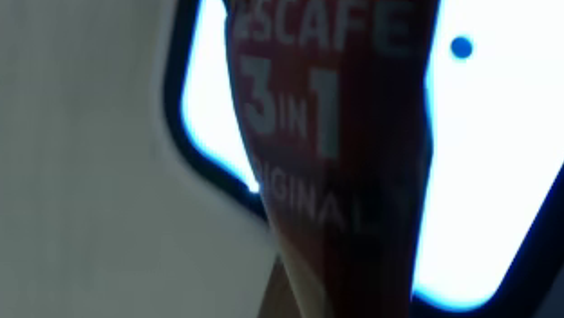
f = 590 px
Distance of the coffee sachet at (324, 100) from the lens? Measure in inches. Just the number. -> 2.6
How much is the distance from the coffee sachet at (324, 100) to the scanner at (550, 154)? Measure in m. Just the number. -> 0.039
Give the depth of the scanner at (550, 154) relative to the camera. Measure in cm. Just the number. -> 8.2
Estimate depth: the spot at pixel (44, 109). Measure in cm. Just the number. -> 17.2
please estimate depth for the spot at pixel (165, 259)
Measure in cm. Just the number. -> 23.4
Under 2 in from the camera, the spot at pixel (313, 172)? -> no
